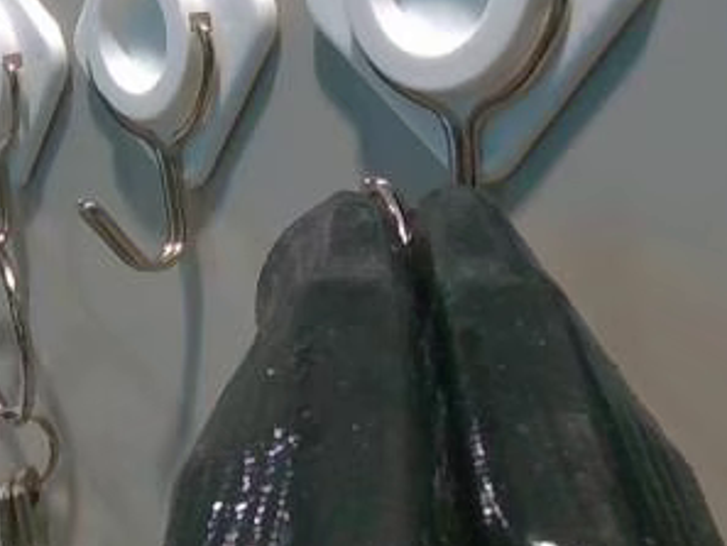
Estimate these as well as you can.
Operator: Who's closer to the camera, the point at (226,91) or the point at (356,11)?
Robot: point at (356,11)
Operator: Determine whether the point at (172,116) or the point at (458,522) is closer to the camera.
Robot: point at (458,522)
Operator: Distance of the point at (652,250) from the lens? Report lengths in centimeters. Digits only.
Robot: 11.4
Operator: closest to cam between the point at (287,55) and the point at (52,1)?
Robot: point at (287,55)
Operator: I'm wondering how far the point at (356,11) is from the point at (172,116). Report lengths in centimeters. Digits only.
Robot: 4.7
